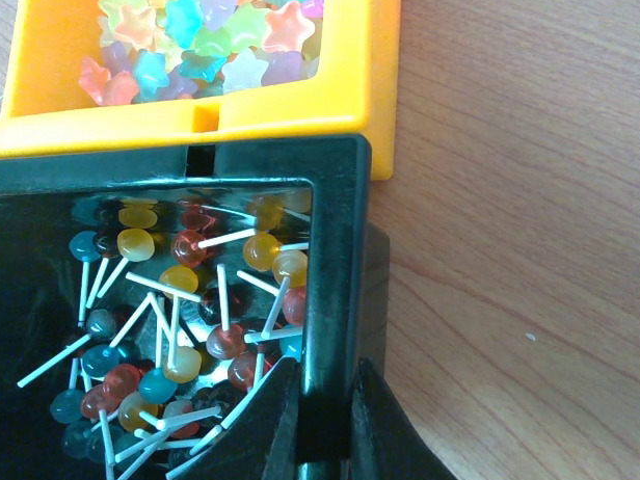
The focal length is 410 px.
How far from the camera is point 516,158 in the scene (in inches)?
5.35

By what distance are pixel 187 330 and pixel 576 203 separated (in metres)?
0.15

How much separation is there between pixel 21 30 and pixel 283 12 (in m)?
0.11

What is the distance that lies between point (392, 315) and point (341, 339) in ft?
0.26

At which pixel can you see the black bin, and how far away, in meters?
(339, 196), 0.071 meters

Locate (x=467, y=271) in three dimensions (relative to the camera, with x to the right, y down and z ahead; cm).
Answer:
(5.0, 1.1, 13.7)

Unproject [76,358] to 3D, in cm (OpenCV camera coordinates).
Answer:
(-11.0, 5.4, 18.3)

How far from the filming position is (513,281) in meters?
0.13

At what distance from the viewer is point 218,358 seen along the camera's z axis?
15.4cm

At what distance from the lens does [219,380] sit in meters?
0.16

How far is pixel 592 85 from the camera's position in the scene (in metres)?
0.13

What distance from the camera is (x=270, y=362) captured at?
14.5 centimetres

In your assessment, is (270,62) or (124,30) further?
(124,30)

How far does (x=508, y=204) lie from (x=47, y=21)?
202 mm

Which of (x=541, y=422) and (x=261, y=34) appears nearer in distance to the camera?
(x=541, y=422)

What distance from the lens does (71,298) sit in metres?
0.19

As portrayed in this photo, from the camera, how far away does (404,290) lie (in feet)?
0.47
